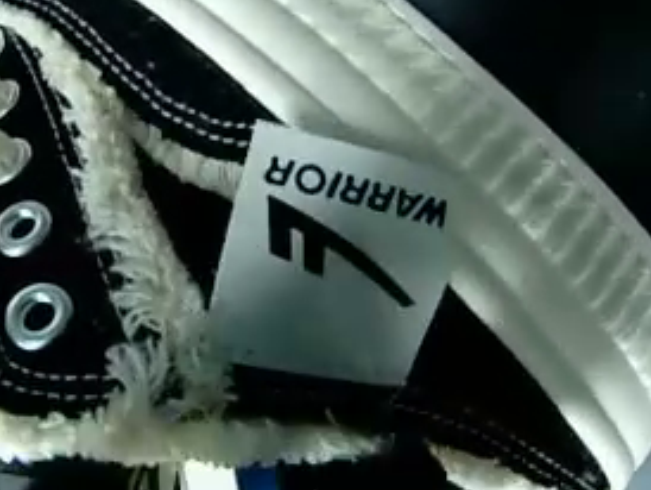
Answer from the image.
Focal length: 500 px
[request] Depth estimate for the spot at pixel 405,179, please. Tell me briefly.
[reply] Somewhere near 3 inches.
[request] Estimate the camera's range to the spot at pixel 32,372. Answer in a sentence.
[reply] It's about 3 inches away.
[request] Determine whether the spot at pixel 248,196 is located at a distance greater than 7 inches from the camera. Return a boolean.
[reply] False
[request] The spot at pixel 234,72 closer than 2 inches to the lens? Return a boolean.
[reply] False
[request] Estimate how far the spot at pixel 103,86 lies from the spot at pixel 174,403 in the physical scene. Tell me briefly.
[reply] Estimated: 2 inches.
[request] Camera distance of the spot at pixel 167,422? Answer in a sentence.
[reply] The spot at pixel 167,422 sits about 3 inches away.
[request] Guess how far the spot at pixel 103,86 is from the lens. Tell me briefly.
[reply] Depth: 3 inches.
